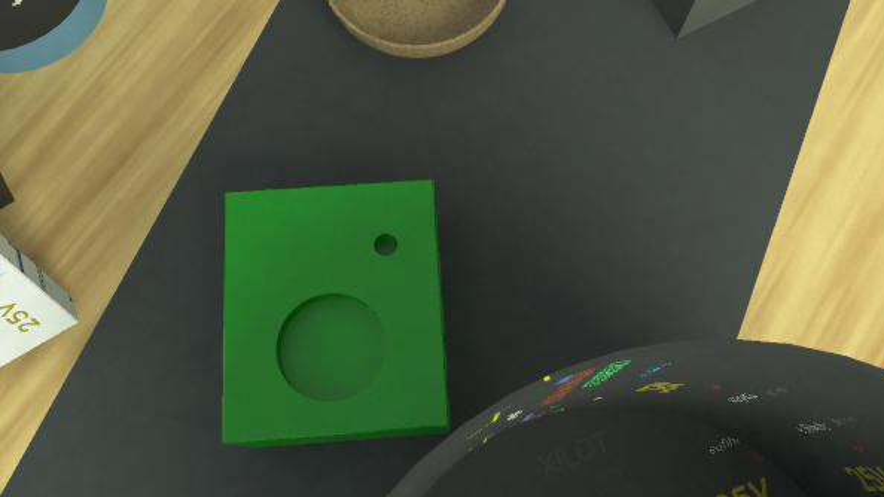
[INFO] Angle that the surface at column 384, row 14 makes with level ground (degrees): 0°
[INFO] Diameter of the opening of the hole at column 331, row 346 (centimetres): 3 centimeters
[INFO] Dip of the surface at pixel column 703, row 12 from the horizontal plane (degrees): 90°
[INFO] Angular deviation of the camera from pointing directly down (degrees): 17°
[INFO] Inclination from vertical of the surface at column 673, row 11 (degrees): 0°
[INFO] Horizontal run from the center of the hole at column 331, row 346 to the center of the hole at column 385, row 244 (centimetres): 4 centimeters
